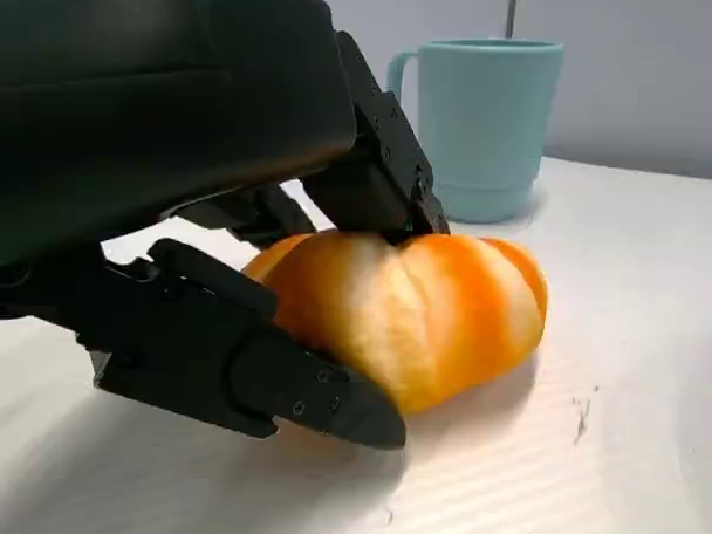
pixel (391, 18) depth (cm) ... 47.6
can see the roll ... Y
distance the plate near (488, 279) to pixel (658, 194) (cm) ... Not in this picture
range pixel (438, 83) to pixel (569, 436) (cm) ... 19.2
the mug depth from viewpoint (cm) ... 25.1
